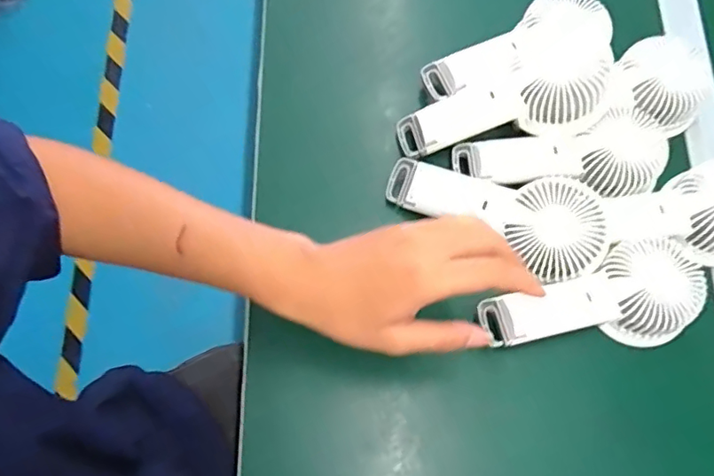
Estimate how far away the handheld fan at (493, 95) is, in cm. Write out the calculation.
Edges: (401, 153), (603, 38)
Real size ~ 19.9 cm
Size in pixels = sqrt((603 - 401)**2 + (153 - 38)**2) = 232 px
Focal length ~ 540 px
Distance = focal length * real size / size in pixels = 540 * 19.9 / 232 = 46.3 cm
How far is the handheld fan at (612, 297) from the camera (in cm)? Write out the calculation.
Edges: (477, 306), (706, 304)
Real size ~ 18.5 cm
Size in pixels = sqrt((706 - 477)**2 + (306 - 304)**2) = 229 px
Distance = focal length * real size / size in pixels = 540 * 18.5 / 229 = 43.6 cm
